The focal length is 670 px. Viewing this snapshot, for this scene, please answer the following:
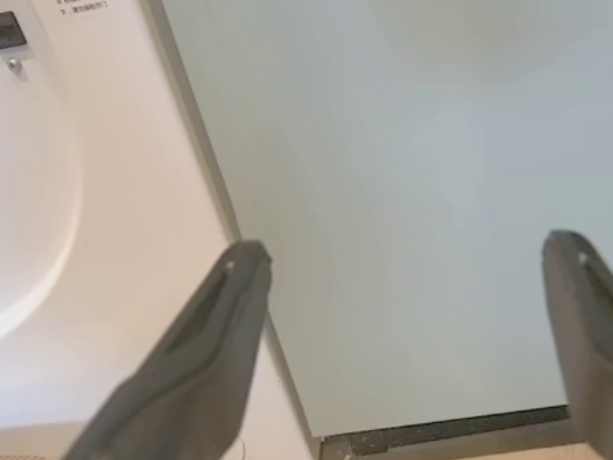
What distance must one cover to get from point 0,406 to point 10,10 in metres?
0.356

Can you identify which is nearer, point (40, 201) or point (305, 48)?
point (305, 48)

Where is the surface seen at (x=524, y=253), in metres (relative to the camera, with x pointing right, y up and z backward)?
(0.163, -0.019, -0.487)

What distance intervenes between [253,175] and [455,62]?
0.513ft

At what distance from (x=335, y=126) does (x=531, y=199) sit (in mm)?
150

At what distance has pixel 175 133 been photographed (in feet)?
1.476

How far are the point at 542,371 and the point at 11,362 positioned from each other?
0.439 m

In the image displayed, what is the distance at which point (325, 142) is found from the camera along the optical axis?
0.446 metres

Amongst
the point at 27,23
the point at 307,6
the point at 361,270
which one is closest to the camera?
the point at 307,6

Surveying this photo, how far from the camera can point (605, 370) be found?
78 mm

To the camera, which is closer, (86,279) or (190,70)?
(190,70)

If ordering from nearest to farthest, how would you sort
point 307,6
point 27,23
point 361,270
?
1. point 307,6
2. point 27,23
3. point 361,270

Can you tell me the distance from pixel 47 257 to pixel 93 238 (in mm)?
55

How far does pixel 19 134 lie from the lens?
48.4cm

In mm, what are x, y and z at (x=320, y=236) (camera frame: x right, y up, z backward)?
(11, -6, -492)

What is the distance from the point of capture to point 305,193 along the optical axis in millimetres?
470

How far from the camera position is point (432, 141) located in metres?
0.438

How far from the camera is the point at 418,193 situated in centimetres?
46.3

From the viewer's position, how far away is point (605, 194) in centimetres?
45.3

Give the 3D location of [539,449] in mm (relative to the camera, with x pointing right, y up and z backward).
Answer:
(229, -218, -651)

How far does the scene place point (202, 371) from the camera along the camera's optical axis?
0.279 ft

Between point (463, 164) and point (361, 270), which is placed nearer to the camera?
point (463, 164)

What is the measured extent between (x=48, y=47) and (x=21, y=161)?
0.315 ft
